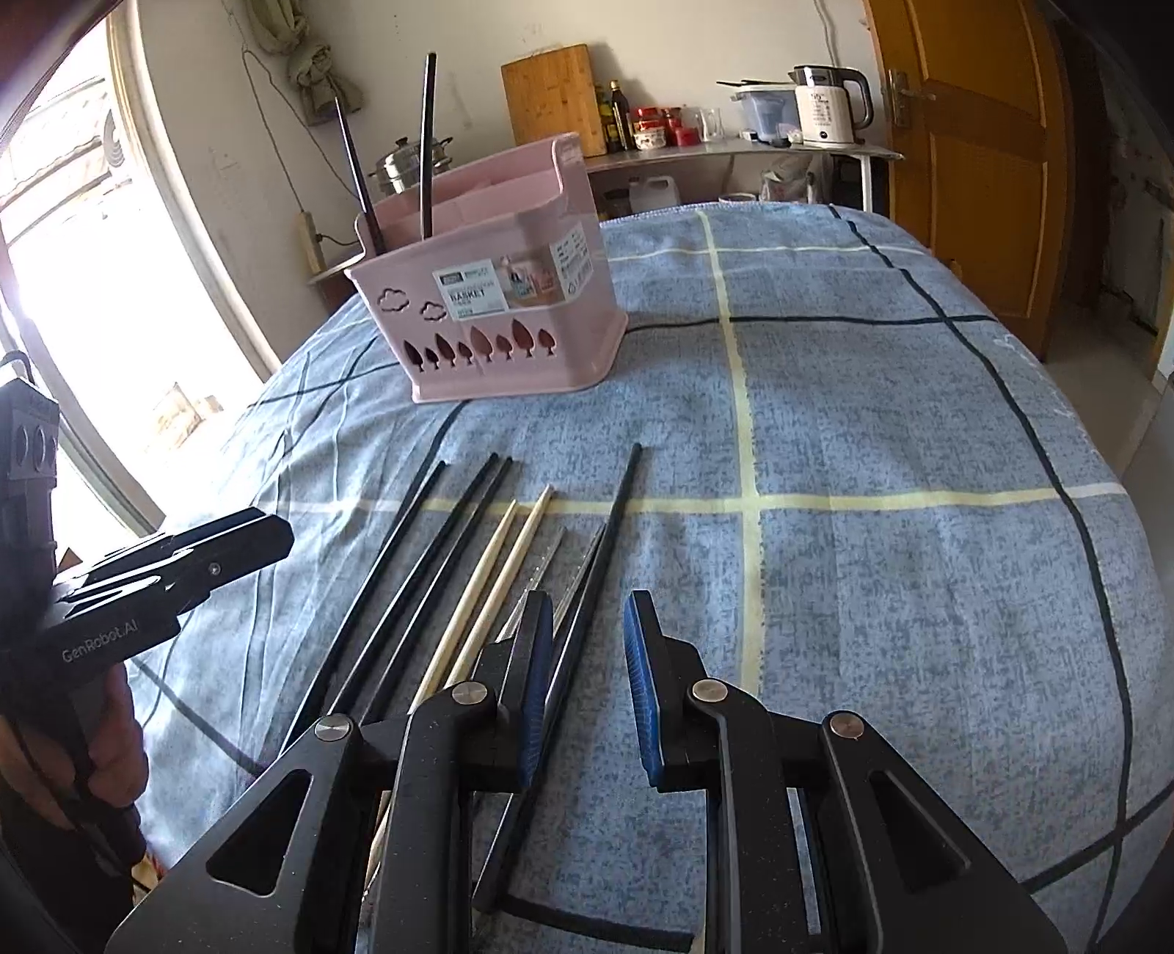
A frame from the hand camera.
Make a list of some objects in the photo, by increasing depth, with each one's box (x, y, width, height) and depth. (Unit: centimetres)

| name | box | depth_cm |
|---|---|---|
| black chopstick | [473, 443, 169, 470] | 10.0 |
| light wooden chopstick | [445, 484, 108, 204] | 15.1 |
| light wooden chopstick | [409, 500, 109, 212] | 15.5 |
| pink plastic basket | [348, 134, 279, 268] | 21.9 |
| clear drinking glass | [699, 109, 25, 33] | 102.9 |
| red lidded jar | [632, 106, 36, 44] | 105.2 |
| stainless steel pot | [371, 137, 82, 59] | 105.4 |
| clear plastic container | [629, 175, 53, 39] | 119.5 |

